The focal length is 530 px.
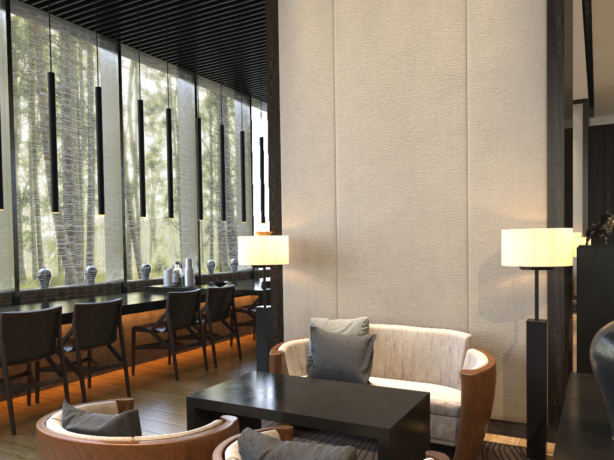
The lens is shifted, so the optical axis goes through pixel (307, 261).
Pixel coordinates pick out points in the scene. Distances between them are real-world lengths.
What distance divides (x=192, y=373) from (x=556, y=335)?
3.37 metres

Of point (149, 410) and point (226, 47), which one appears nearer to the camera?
point (149, 410)

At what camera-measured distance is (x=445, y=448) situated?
321 centimetres

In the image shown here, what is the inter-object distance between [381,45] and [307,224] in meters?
1.39

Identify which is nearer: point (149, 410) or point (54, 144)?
point (149, 410)

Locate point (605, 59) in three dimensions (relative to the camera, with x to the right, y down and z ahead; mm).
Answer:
(5196, -3512, 9227)

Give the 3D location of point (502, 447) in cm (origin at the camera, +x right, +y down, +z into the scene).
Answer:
(118, 113, 321)

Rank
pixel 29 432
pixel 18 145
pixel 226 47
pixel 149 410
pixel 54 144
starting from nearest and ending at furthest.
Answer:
pixel 29 432, pixel 149 410, pixel 54 144, pixel 18 145, pixel 226 47

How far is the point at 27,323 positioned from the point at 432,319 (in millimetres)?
2817

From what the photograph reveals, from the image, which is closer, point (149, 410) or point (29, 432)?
point (29, 432)

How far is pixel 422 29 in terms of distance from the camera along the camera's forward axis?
360 cm

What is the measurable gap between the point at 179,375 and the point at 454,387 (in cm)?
287

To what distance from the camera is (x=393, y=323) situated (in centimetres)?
378

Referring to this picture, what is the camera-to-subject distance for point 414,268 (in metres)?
3.69

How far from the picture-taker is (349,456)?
1.42m

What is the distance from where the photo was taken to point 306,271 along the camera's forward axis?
4101mm

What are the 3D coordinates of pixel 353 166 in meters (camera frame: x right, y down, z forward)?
(0.34, -0.69, 3.88)

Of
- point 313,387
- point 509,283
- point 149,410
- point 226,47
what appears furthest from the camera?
point 226,47

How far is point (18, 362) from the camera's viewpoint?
12.3ft

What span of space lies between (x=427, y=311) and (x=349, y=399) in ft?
4.48

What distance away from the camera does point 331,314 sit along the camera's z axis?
401 cm

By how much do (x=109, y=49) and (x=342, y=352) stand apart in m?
5.57

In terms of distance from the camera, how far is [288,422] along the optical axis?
91.0 inches
